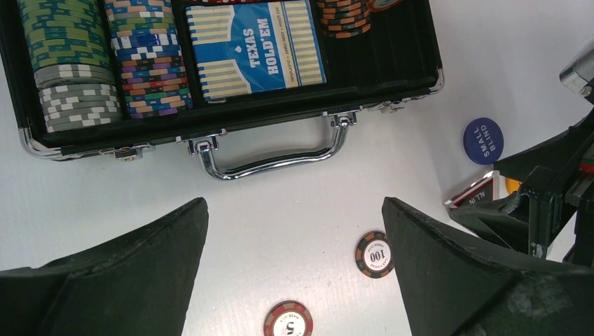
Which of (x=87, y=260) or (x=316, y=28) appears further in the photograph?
(x=316, y=28)

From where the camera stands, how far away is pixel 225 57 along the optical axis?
0.209 m

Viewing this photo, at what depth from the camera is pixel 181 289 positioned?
11.5 cm

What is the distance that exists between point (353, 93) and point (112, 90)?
6.28 inches

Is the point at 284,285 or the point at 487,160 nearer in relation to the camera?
the point at 284,285

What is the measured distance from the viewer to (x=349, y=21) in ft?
0.734

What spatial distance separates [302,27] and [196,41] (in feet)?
0.255

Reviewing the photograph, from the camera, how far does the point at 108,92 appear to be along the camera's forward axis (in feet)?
0.592

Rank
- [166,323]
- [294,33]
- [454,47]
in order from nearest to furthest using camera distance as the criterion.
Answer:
1. [166,323]
2. [294,33]
3. [454,47]

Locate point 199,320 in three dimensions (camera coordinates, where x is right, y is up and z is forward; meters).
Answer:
(-0.074, -0.114, 0.224)

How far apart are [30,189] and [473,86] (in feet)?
1.255

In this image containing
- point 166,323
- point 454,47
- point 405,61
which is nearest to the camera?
point 166,323

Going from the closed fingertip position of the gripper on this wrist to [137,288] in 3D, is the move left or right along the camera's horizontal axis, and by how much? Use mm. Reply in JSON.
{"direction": "left", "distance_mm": 44}

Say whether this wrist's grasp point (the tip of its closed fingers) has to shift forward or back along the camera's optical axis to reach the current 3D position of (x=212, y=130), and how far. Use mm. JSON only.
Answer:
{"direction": "forward", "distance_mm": 48}

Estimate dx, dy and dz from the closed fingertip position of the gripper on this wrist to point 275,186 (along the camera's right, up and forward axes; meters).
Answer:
(-0.017, 0.004, 0.094)

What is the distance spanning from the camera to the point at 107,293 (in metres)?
0.071

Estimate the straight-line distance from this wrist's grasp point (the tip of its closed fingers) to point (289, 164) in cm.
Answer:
9.1

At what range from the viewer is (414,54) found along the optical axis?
0.831 feet

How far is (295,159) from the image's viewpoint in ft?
0.783

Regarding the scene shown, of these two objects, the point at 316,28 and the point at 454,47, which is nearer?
the point at 316,28

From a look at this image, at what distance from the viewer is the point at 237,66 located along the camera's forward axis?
21.1cm

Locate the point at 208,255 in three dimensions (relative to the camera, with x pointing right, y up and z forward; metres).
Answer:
(-0.068, -0.065, 0.228)

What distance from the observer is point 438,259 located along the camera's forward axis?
92 mm

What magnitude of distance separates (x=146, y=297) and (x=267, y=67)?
0.171m

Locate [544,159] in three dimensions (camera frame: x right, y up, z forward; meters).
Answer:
(0.201, 0.008, 0.243)

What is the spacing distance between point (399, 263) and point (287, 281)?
0.448ft

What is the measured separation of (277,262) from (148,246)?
162 mm
